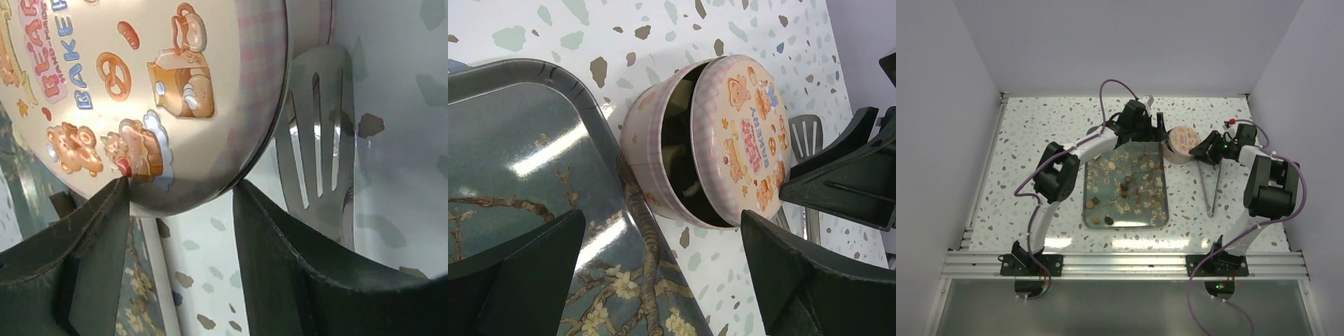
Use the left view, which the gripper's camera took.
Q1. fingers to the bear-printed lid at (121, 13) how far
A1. 6.3cm

